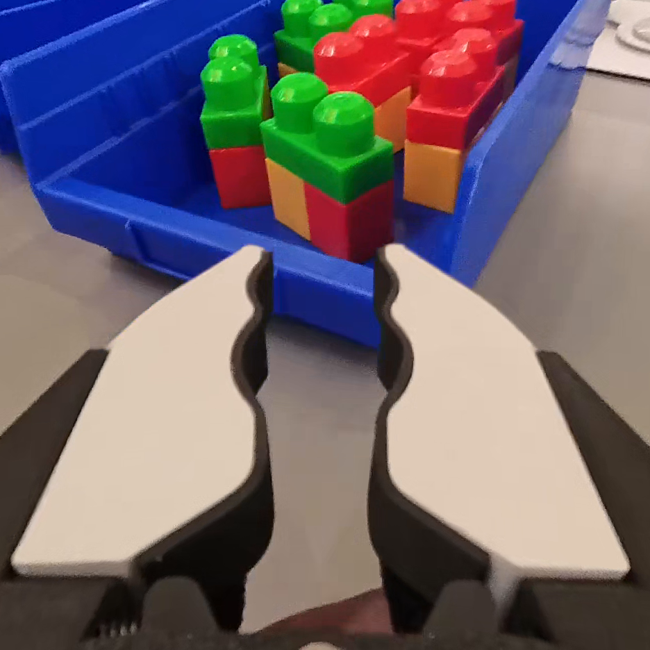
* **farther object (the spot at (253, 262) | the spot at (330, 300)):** The spot at (330, 300).
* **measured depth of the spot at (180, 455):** 7.6 centimetres.
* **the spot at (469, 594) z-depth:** 6.1 centimetres.
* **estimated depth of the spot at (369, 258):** 28.2 centimetres.
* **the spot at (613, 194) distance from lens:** 30.8 centimetres.
